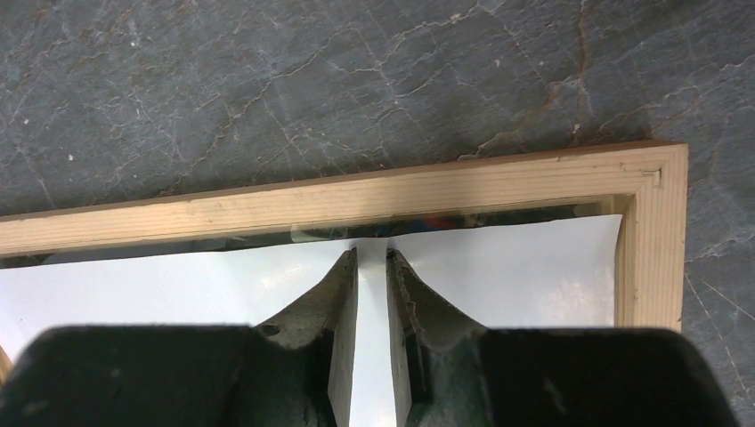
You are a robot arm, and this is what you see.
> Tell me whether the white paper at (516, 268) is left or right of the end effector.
Right.
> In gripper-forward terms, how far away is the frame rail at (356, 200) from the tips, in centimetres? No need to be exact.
Approximately 1 centimetre.
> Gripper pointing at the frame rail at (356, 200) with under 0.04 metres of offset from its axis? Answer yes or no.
Yes.
